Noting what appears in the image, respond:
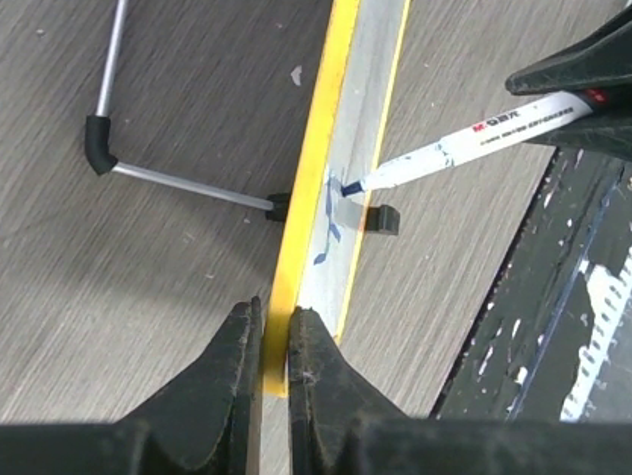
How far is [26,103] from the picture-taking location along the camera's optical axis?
0.910ft

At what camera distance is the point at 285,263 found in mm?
137

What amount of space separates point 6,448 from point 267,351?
7.8cm

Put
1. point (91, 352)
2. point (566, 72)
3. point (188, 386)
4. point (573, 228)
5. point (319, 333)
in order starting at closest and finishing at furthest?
1. point (188, 386)
2. point (319, 333)
3. point (566, 72)
4. point (91, 352)
5. point (573, 228)

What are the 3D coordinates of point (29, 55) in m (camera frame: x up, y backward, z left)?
(0.079, -0.278, 0.125)

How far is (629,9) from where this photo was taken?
0.707ft

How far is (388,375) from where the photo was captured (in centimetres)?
39.3

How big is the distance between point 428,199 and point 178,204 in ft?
0.531

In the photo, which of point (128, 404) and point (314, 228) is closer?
point (314, 228)

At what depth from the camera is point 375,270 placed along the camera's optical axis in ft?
1.263

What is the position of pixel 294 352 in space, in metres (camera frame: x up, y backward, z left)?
(-0.020, -0.112, 0.004)

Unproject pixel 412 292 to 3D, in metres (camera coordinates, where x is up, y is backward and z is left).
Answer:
(-0.033, -0.400, -0.058)

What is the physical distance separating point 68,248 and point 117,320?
1.61 inches

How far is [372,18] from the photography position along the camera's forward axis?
0.587ft

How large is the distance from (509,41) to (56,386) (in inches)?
13.71

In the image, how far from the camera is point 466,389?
0.427m

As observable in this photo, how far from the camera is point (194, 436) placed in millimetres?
75

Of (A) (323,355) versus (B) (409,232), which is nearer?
(A) (323,355)

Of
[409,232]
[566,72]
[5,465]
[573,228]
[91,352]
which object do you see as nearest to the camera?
[5,465]

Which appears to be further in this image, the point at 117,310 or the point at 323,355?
the point at 117,310

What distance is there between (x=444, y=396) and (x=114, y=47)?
0.284 metres

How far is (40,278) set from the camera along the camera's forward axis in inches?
11.14

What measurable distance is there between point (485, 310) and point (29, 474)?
42.4 cm
